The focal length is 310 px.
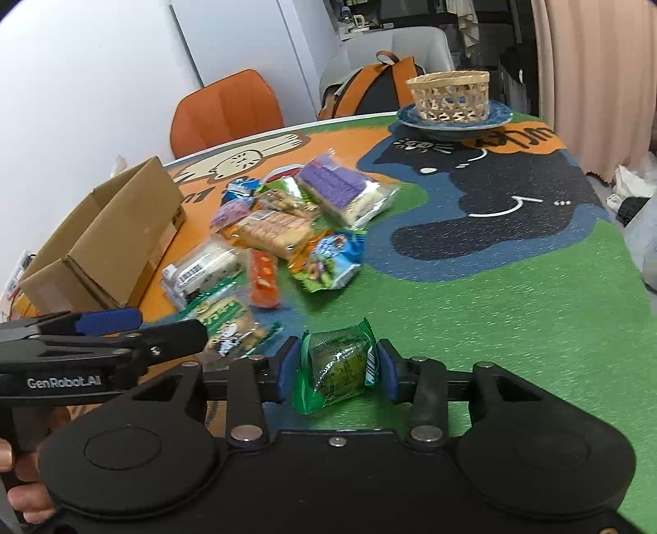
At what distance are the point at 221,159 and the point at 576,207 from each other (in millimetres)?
585

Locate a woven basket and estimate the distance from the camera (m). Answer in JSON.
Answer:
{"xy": [452, 95], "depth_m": 0.303}

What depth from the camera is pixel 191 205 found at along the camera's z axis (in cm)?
42.3

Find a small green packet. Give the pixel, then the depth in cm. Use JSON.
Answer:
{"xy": [335, 362], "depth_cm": 12.4}

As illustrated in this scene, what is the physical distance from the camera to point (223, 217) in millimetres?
297

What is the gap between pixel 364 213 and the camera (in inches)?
10.03

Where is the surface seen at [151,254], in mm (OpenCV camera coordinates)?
(-211, -19, 303)

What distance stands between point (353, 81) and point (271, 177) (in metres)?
0.612

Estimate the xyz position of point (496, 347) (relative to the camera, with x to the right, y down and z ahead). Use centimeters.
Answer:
(9.0, 4.3, 15.3)

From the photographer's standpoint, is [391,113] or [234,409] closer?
[234,409]

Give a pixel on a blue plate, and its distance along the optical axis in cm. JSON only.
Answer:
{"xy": [505, 117], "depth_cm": 31.2}

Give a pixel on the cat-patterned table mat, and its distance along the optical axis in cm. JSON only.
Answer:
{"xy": [513, 308], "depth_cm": 16.7}

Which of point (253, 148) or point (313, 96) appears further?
point (313, 96)

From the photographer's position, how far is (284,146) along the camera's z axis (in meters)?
0.492

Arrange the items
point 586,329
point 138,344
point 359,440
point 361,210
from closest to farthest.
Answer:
point 359,440
point 138,344
point 586,329
point 361,210

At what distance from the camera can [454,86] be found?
0.293 m

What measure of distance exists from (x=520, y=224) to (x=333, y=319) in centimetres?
16.8

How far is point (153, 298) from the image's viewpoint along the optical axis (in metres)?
0.275

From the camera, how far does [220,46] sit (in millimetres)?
960

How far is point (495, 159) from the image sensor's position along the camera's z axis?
29.9cm
